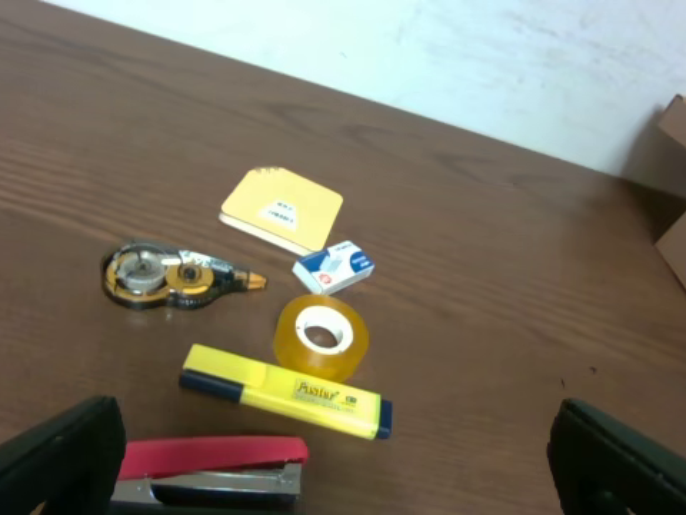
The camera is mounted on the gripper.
Question: Relative to the surface at (436,226), how far back does the surface at (502,46) sit?
Answer: about 125 millimetres

Question: What distance separates the surface at (436,226) from the surface at (16,158)?
Answer: about 342 millimetres

Question: Tell me how far into the scene the surface at (269,110) sits, measured from the camera.
Answer: about 497 millimetres

